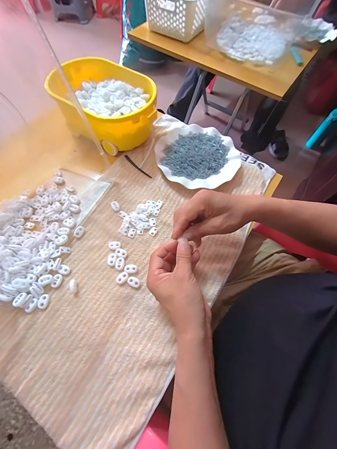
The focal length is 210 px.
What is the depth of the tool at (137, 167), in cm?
46.8
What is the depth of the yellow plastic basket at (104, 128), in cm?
47.3
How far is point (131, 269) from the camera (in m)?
0.36
